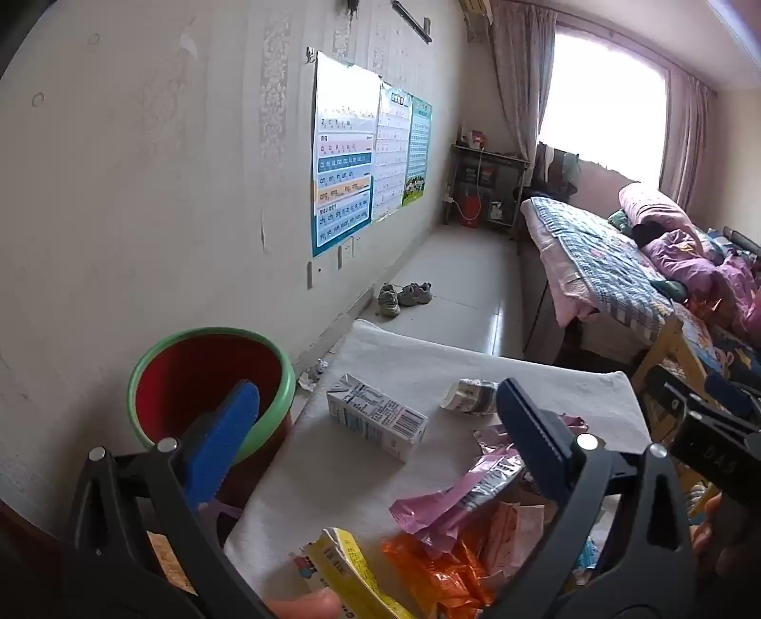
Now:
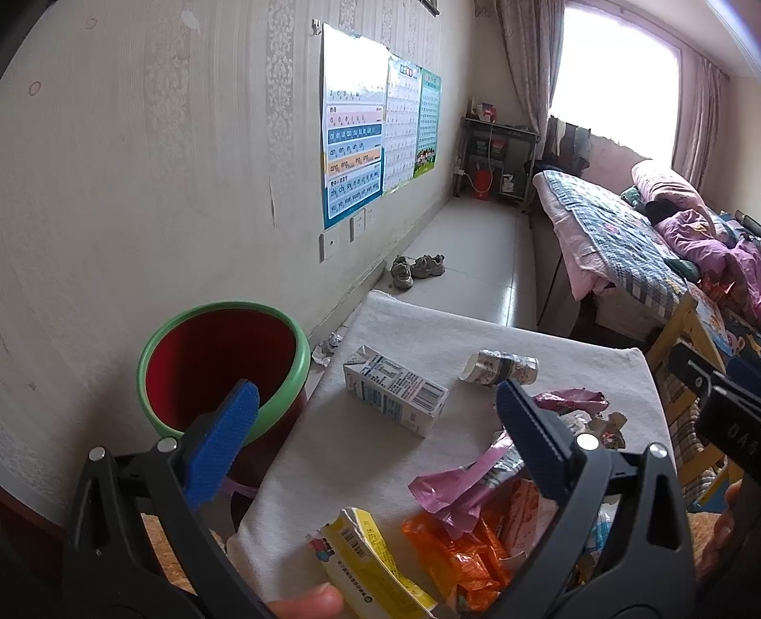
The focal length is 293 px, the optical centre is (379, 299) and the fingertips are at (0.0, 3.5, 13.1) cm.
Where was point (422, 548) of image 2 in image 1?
[402, 567]
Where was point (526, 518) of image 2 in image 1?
[505, 539]
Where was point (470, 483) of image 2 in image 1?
[448, 506]
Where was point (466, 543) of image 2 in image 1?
[445, 563]
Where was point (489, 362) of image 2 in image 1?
[470, 390]
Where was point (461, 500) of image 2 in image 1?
[439, 522]
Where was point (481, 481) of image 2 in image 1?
[459, 504]
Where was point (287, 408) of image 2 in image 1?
[274, 431]
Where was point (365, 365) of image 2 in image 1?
[348, 393]
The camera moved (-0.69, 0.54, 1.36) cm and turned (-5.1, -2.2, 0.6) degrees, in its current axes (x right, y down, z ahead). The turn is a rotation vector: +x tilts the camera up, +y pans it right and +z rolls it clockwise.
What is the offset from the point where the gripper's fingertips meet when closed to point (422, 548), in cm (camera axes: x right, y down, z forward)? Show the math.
In image 1: (402, 567)
Lens distortion: too large to triangulate
Depth by eye ~ 17.1 cm
Right of the camera ~ 3.4 cm
Down from the camera ~ 20.2 cm
From the fingertips = (right, down, depth) - fingertips = (3.4, 20.2, 17.1) - (0.0, 3.5, 13.1) = (3.4, 16.7, 4.0) cm
Is that point where the fingertips would close? no
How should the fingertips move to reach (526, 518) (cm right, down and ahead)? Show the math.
In image 1: (505, 539)
Lens distortion: too large to triangulate
Depth by eye ~ 17.7 cm
Right of the camera ~ 12.8 cm
Down from the camera ~ 19.1 cm
From the fingertips = (right, down, depth) - fingertips = (12.8, 19.1, 17.7) - (0.0, 3.5, 13.1) = (12.8, 15.6, 4.6) cm
Is that point where the fingertips would close? no
